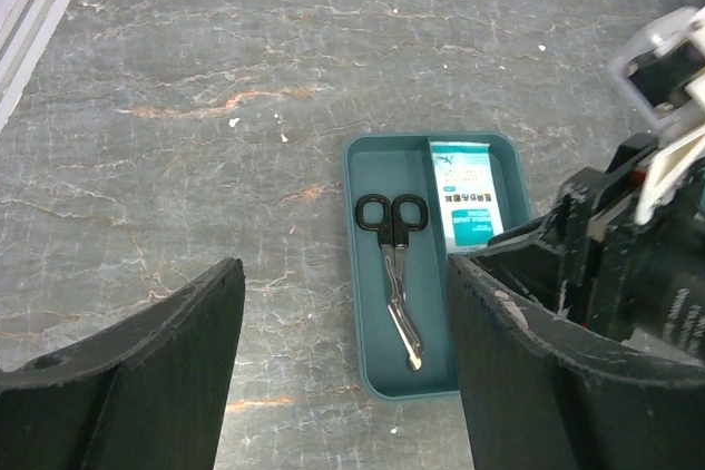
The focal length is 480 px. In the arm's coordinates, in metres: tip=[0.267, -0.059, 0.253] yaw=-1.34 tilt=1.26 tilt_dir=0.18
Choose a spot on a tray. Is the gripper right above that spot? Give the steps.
Tray: at (389, 167)
Going straight down, the gripper lands at: (306, 346)
Offset right in the picture: about 0.071 m
Offset up in the picture: about 0.154 m
Picture right, in the arm's axes = (cos(yaw), sin(yaw)) = (cos(-1.34), sin(-1.34)) = (0.229, -0.973)
Picture up, in the arm's axes = (-sin(yaw), cos(yaw)) = (0.973, 0.229)
Move = offset right * picture right + offset up * picture up = 0.071 * (0.229, -0.973) + 0.154 * (0.973, 0.229) = (0.166, -0.034) m
Target = tip + move = (0.267, -0.059) + (0.166, -0.034) = (0.433, -0.093) m
Distance to move = sqrt(0.166^2 + (-0.034)^2) = 0.169 m
Lined up (within 0.02 m)? 0.169 >= 0.02, so no
